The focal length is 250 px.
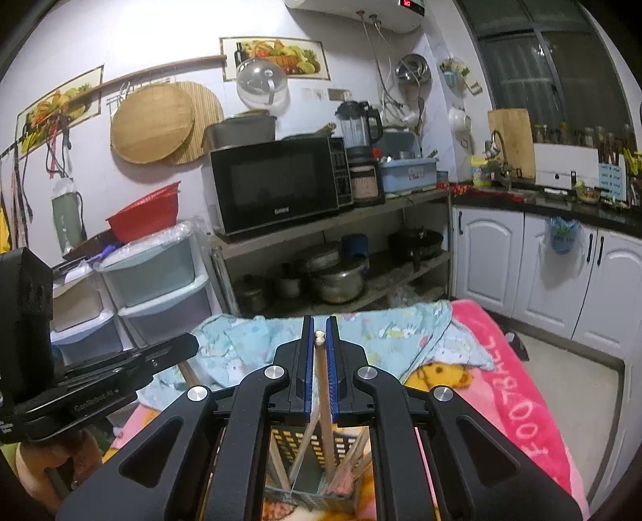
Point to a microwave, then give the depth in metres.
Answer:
(277, 184), 0.715 metres

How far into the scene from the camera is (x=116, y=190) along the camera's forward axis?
72.7 centimetres

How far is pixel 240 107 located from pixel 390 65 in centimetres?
108.3

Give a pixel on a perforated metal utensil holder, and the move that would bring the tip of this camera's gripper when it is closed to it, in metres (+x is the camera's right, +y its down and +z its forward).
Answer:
(295, 443), offset (-0.026, 0.157, 0.083)

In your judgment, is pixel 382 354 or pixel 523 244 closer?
pixel 382 354

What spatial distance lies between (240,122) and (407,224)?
1.205m

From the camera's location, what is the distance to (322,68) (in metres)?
1.046

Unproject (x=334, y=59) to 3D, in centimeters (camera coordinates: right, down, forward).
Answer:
(8.8, -117.0, 105.6)

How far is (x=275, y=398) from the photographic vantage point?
6.9 centimetres

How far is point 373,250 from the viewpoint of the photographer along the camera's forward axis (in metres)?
1.413

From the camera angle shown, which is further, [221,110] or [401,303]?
[401,303]

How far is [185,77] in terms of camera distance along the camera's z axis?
0.740 m

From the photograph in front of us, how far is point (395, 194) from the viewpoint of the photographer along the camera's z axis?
1.026 meters

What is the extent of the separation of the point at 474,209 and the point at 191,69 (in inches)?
60.61

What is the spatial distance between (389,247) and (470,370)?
1.075m

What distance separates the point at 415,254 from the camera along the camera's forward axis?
1172 mm

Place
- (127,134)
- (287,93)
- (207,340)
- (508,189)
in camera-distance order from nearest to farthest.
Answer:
(207,340)
(127,134)
(287,93)
(508,189)

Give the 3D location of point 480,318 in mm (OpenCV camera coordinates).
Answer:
(384, 131, 486)

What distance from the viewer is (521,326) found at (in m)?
0.976
